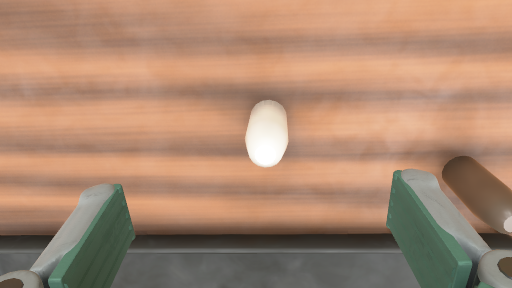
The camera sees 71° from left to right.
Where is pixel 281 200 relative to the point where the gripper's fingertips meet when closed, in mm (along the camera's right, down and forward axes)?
(26, 38, 253)

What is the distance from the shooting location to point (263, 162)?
27.3 cm

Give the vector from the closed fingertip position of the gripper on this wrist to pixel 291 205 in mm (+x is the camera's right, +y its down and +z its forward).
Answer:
(37, 44, 254)

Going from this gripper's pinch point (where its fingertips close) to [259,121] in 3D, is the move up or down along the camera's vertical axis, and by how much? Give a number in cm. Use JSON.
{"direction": "up", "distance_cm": 4.0}

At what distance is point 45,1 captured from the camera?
32.5 centimetres

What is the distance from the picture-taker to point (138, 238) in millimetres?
403

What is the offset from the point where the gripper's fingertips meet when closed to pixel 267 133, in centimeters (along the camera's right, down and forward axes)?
(0.8, -3.0, 13.9)

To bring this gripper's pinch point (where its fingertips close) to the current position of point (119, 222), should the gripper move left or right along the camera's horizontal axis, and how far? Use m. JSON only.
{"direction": "left", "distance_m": 0.048}

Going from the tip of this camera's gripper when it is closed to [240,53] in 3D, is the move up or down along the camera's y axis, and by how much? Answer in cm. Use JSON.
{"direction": "up", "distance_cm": 10.5}

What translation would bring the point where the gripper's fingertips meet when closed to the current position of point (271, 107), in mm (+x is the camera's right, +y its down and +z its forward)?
(13, -55, 190)

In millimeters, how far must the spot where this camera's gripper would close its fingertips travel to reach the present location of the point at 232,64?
224

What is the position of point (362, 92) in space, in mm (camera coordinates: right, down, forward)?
(100, -48, 339)

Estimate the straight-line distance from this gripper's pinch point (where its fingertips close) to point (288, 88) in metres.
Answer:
0.22

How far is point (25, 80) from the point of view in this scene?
13.92 inches

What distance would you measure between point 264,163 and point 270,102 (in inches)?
3.35

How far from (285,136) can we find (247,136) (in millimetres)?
30

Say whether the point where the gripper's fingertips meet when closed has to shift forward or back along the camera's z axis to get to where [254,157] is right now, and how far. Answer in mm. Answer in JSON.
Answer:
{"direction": "forward", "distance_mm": 138}

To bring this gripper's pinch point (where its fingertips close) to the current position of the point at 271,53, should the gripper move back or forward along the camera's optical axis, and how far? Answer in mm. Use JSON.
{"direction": "forward", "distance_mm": 196}

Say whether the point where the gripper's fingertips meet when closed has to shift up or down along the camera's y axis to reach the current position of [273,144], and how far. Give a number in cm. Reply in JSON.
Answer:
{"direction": "up", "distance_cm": 2.2}

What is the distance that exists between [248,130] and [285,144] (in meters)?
0.03
